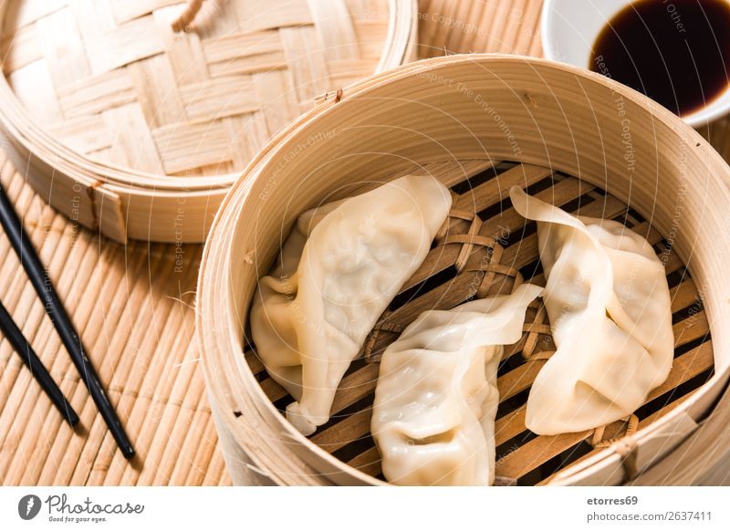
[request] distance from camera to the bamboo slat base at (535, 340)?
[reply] From the lens, the bamboo slat base at (535, 340) is about 430mm away.
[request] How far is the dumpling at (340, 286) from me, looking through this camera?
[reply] The camera sees the dumpling at (340, 286) at a depth of 433mm.
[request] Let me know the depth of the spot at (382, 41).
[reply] The camera is separated from the spot at (382, 41) by 484mm.
